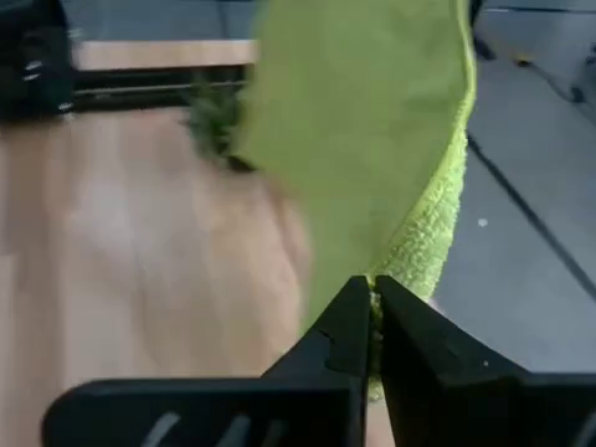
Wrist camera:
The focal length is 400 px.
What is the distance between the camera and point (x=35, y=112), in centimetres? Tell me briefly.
53.7 cm.
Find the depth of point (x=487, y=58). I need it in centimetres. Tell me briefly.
Roughly 266.4 cm from the viewpoint.
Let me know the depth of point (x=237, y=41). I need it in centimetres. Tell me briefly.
Depth: 71.3 cm.
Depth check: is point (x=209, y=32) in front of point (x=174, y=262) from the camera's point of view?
No
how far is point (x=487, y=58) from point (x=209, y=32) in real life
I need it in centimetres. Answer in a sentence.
It's about 184.7 cm.
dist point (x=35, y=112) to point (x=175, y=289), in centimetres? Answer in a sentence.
They're about 31.6 cm apart.
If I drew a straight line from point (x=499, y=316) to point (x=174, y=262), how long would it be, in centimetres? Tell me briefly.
Estimated: 135.5 cm.
